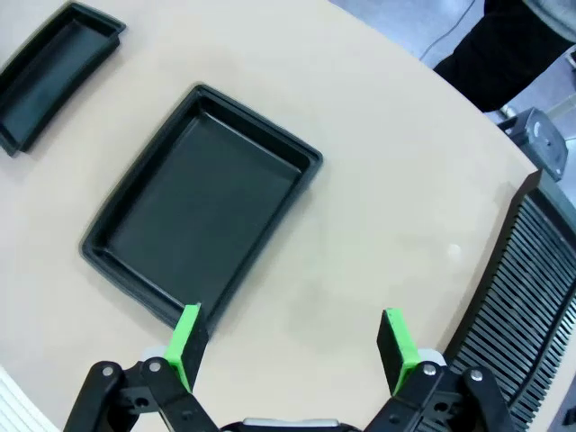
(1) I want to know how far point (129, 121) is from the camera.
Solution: Point (129, 121) sits about 29.1 cm away.
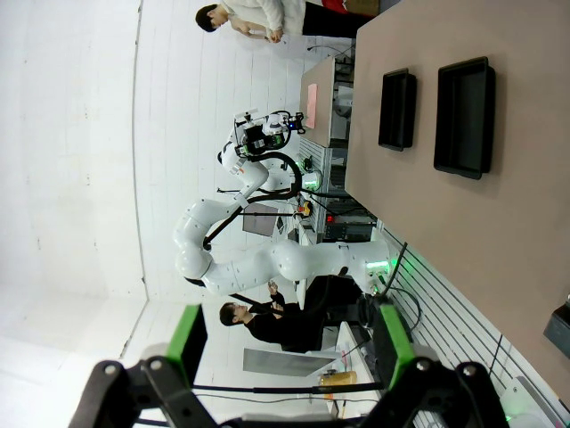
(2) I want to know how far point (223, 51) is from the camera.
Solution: Point (223, 51) sits about 308.9 cm away.
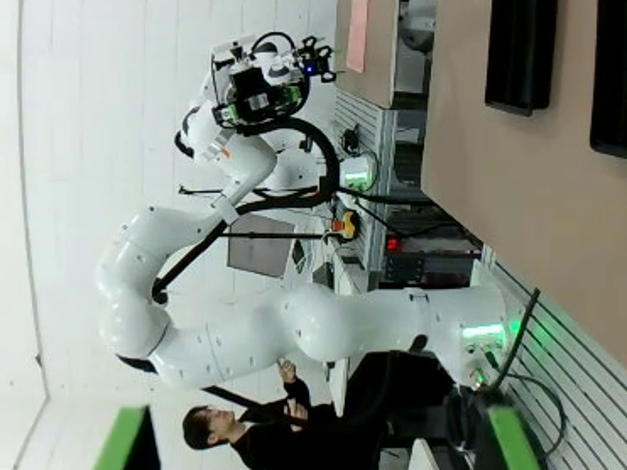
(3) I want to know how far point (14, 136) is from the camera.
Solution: Point (14, 136) sits about 319.3 cm away.
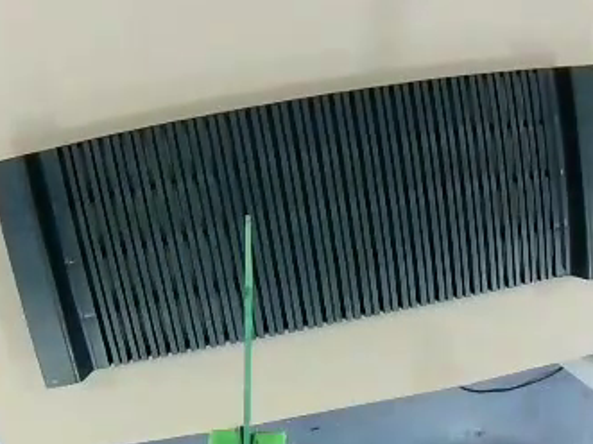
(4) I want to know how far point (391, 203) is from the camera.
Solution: Point (391, 203) sits about 49.9 cm away.
